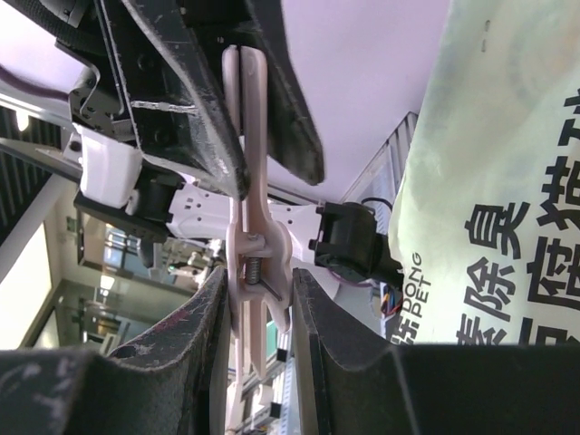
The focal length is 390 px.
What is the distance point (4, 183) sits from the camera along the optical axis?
3.358 m

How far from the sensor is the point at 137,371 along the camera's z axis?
42mm

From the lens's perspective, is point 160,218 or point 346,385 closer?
point 346,385

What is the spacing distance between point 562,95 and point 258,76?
0.121 metres

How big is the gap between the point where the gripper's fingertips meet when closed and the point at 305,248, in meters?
0.338

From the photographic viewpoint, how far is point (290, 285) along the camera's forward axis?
136 mm

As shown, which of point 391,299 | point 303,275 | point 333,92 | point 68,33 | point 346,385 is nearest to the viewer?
point 346,385

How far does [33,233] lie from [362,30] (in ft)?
13.156

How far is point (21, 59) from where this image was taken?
2.175 feet

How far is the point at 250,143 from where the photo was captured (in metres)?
0.120

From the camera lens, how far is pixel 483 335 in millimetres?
166

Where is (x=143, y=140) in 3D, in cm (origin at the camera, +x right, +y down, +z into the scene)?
(-6.1, -3.2, 16.2)

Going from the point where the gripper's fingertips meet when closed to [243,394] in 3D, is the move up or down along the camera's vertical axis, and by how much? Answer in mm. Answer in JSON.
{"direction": "down", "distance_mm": 461}

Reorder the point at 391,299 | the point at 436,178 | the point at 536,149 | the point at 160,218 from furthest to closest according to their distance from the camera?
the point at 391,299, the point at 160,218, the point at 436,178, the point at 536,149

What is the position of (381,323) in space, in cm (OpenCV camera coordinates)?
(13.2, 15.3, 56.7)

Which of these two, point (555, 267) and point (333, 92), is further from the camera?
point (333, 92)

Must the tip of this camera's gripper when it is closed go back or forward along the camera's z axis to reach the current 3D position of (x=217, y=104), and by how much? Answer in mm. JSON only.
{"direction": "back", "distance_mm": 33}

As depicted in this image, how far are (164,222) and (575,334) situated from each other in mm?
441

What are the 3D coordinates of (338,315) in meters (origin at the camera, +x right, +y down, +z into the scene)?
(0.012, 0.024, 0.097)

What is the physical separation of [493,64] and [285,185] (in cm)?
71.6

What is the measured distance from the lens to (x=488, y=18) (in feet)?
0.551

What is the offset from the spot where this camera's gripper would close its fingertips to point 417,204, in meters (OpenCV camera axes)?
(0.069, -0.028, 0.039)

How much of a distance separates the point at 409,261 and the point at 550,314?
0.206ft

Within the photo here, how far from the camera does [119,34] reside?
0.150m

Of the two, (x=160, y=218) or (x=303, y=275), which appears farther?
(x=160, y=218)

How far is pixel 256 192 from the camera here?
0.124 m

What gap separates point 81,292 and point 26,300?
50.6 cm
